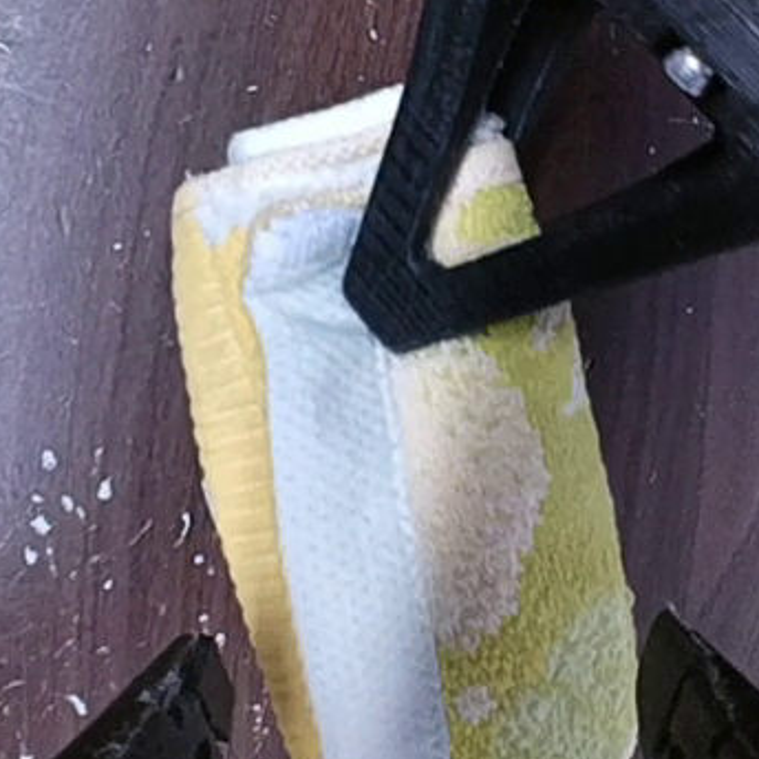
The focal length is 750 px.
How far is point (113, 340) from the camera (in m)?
0.14
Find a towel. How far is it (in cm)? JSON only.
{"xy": [411, 501], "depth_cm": 10.4}
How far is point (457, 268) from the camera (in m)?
0.10
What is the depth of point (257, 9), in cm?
14.3
